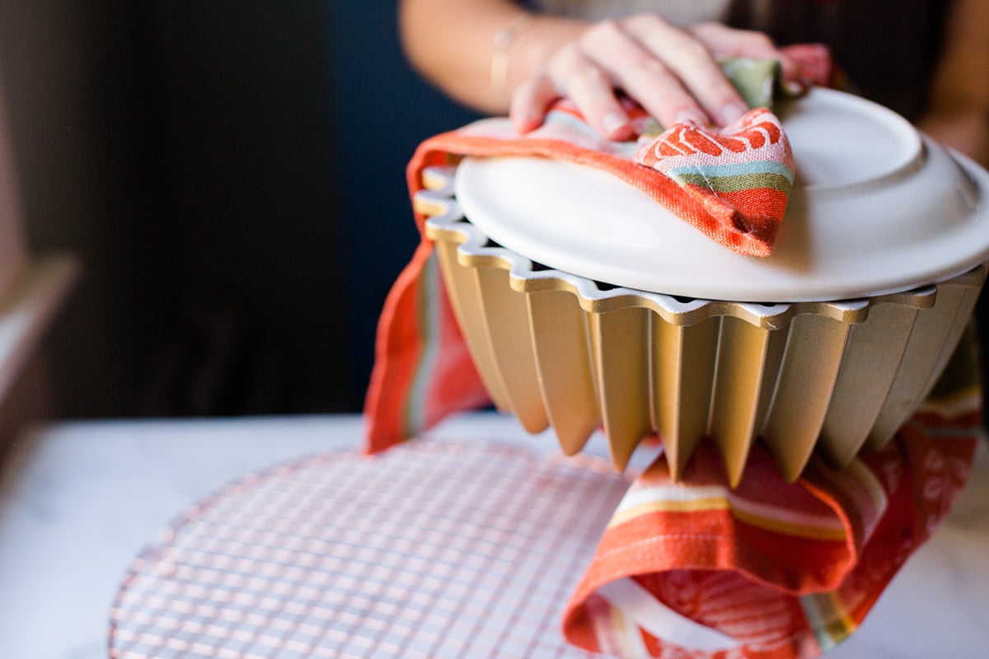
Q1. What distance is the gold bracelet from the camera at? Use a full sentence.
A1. The gold bracelet has a depth from the camera of 0.779 metres.

